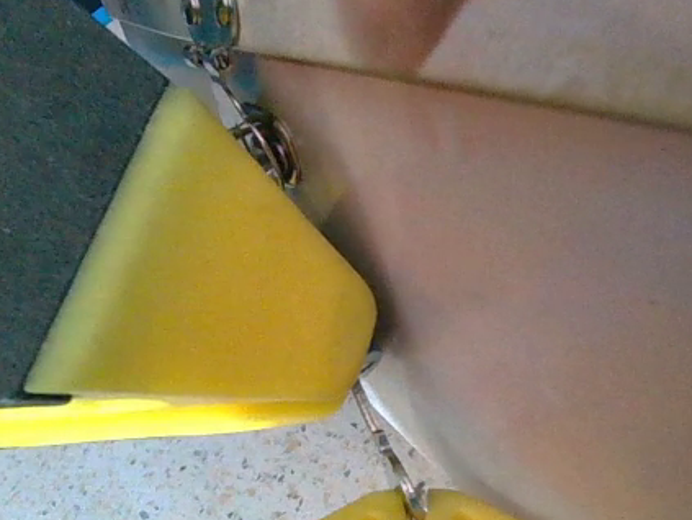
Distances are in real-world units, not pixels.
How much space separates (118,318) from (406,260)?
0.111 ft

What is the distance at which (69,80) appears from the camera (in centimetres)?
7.0

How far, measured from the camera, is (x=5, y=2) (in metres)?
0.071

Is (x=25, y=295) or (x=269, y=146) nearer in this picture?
(x=25, y=295)

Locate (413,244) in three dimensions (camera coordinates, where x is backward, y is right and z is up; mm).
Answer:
(-76, 8, 2)

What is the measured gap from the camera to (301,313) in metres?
0.079

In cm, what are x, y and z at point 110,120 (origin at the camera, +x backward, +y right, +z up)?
(-7.0, -2.4, 1.5)

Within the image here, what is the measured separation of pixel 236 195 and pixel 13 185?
2.2 centimetres

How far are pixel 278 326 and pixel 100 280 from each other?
0.068 ft

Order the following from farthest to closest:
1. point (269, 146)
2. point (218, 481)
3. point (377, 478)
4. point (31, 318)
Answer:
point (218, 481)
point (377, 478)
point (269, 146)
point (31, 318)

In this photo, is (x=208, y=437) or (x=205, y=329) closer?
(x=205, y=329)

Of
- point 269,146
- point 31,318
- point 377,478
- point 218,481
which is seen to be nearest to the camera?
point 31,318

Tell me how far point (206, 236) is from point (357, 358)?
0.087 ft

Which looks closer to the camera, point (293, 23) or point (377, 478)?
point (293, 23)

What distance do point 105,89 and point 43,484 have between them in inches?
9.30

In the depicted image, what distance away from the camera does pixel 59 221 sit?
66 mm

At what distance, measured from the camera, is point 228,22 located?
0.297 feet

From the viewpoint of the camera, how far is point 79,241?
0.066m

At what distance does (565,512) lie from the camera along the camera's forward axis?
71 mm

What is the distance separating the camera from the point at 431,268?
7.5 cm

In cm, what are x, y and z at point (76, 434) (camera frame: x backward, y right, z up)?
(-10.0, -4.1, -2.7)

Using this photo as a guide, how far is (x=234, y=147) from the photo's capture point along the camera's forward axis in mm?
75
